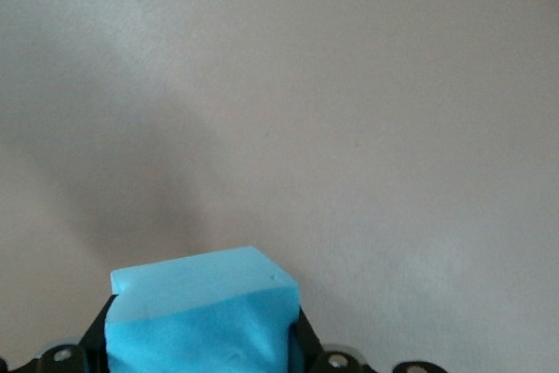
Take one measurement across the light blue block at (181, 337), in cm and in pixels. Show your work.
Real size ≈ 5.6 cm
Endpoints: (106, 337), (287, 337)
Apparent size = 287 - 106 = 181 px
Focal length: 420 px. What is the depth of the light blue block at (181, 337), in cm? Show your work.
Distance = focal length * real size / apparent size = 420 * 5.6 / 181 = 13.0 cm
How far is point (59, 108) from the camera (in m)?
0.248
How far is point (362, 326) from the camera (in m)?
0.264
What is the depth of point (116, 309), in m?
0.133
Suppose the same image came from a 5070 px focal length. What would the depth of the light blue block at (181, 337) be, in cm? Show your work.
Distance = focal length * real size / apparent size = 5070 * 5.6 / 181 = 156.9 cm
